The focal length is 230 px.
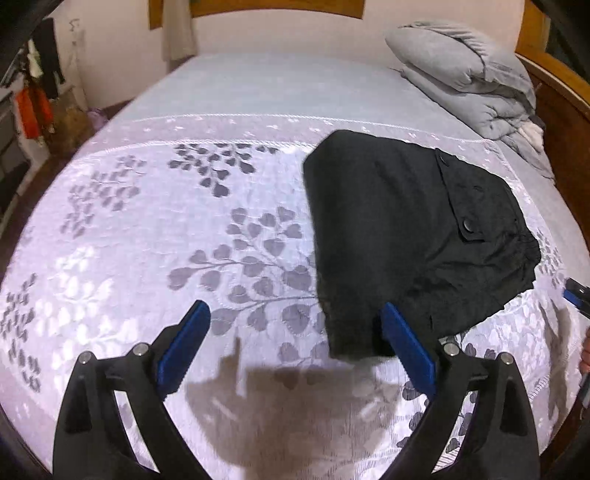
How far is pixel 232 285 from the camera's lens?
20.9cm

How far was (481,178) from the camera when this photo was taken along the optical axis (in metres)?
0.220

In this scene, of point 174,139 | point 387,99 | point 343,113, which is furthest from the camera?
point 387,99

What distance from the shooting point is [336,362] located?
17.7 centimetres

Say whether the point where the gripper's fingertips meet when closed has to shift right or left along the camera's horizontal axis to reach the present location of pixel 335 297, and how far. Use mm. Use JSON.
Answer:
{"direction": "right", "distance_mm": 28}

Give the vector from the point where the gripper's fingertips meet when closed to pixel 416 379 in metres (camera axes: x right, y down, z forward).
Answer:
(0.048, 0.019, -0.061)

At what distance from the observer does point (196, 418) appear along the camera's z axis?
0.432 ft

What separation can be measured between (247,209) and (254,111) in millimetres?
336

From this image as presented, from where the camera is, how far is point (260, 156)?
0.346 metres

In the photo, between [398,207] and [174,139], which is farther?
[174,139]

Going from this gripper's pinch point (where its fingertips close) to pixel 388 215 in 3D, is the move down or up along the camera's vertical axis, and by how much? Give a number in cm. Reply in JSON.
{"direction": "up", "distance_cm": 5.8}

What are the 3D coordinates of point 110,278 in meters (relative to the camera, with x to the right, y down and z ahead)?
(-0.213, 0.039, 0.192)

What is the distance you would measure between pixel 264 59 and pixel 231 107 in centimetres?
62.7

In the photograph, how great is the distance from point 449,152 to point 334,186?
17.84 inches

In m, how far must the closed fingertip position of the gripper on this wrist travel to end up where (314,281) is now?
0.094

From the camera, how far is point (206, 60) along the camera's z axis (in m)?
0.821

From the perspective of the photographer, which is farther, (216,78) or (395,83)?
(395,83)

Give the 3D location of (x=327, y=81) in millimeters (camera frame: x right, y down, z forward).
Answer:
(108, -572, 652)

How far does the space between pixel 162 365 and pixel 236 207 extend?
22.9 centimetres

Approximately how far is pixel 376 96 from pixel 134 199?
0.750 metres

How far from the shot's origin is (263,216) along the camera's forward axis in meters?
0.268

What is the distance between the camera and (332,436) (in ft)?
0.448

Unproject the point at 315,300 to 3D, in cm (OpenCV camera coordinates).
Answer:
(1.7, 5.4, 21.1)

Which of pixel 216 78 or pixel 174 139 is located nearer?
pixel 174 139

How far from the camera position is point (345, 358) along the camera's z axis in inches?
7.09

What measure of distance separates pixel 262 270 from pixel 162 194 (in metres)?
0.190

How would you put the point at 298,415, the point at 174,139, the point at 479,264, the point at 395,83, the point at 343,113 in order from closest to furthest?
the point at 298,415 → the point at 479,264 → the point at 174,139 → the point at 343,113 → the point at 395,83
